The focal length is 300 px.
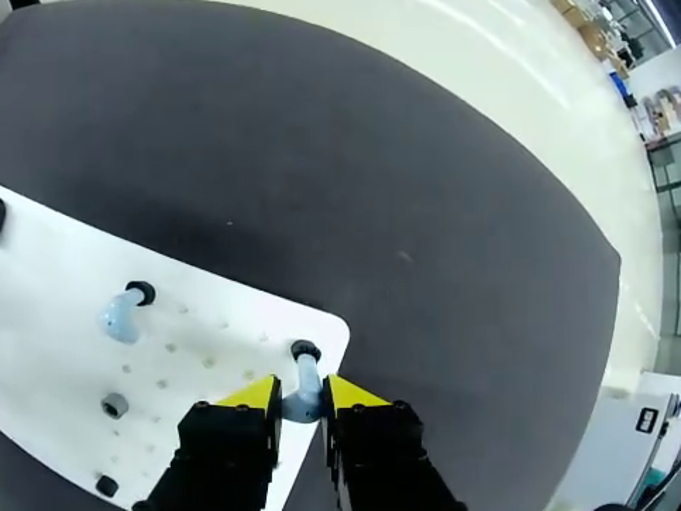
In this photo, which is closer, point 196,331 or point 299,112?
point 196,331

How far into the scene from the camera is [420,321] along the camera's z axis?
0.536 feet

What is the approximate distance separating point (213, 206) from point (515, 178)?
0.713 feet

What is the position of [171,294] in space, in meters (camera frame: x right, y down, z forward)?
(-0.077, 0.017, 0.120)

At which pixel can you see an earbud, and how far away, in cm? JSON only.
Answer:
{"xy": [306, 380], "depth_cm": 10.0}

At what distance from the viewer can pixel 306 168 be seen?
15.2 centimetres

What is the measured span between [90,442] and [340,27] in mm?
317

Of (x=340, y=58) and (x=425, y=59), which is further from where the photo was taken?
(x=425, y=59)

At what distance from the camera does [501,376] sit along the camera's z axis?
0.182 m

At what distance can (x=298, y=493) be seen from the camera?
13.0 centimetres

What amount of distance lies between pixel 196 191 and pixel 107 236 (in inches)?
2.01

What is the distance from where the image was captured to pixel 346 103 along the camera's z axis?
16.4cm

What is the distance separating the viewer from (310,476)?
0.134m

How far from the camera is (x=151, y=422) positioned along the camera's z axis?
108 millimetres

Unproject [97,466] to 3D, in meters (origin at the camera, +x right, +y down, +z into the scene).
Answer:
(-0.132, 0.117, 0.091)

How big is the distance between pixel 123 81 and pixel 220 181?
0.103 metres

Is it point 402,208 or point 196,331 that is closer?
point 196,331

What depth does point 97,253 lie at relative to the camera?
0.109 meters
